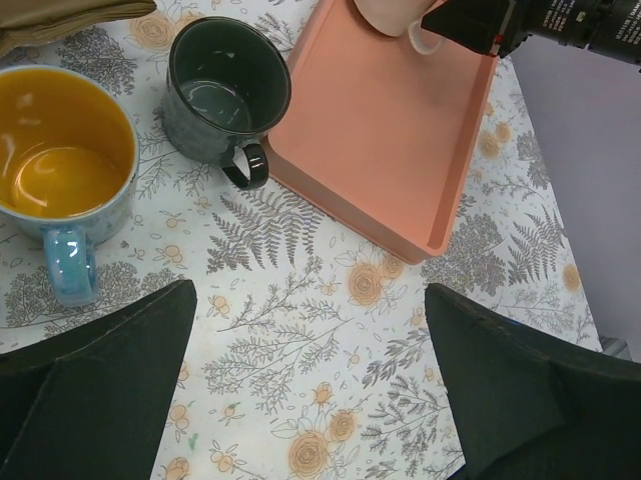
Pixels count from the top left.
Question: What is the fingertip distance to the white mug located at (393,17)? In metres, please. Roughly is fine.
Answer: 0.39m.

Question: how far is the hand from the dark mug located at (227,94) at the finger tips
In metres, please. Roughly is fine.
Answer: 0.27m.

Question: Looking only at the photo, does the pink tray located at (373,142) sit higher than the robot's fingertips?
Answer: Yes.

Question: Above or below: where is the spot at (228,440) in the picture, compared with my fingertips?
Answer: Below.

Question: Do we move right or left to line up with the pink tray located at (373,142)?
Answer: Right.

